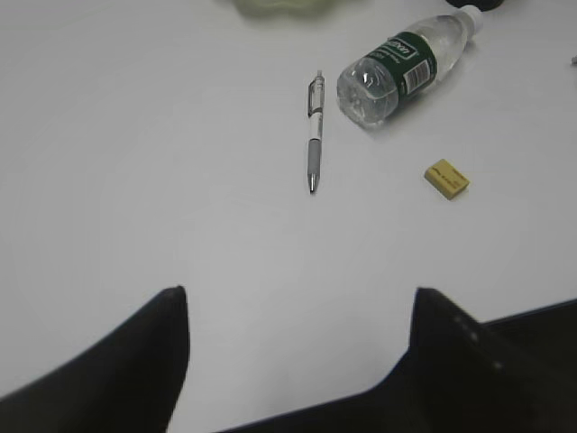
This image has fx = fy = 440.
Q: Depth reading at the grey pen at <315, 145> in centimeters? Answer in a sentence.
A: The depth of the grey pen at <315, 145> is 41.2 centimetres.
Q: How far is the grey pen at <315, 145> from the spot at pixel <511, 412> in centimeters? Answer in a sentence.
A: The distance of the grey pen at <315, 145> from the spot at pixel <511, 412> is about 35.4 centimetres.
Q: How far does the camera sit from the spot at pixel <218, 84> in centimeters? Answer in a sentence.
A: The spot at pixel <218, 84> lies at roughly 46.7 centimetres from the camera.
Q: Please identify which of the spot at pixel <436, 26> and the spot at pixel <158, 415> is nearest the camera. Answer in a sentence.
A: Checking the spot at pixel <436, 26> against the spot at pixel <158, 415>, the one with less depth is the spot at pixel <158, 415>.
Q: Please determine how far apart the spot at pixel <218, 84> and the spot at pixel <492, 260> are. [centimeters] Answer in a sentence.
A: The Euclidean distance from the spot at pixel <218, 84> to the spot at pixel <492, 260> measures 31.2 centimetres.
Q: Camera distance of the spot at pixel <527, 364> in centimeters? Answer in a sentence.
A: The spot at pixel <527, 364> is at a depth of 8.1 centimetres.
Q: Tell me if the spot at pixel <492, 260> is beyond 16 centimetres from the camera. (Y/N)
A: Y.
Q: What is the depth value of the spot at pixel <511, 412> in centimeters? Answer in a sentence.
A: Looking through the camera, the spot at pixel <511, 412> is about 6.8 centimetres away.
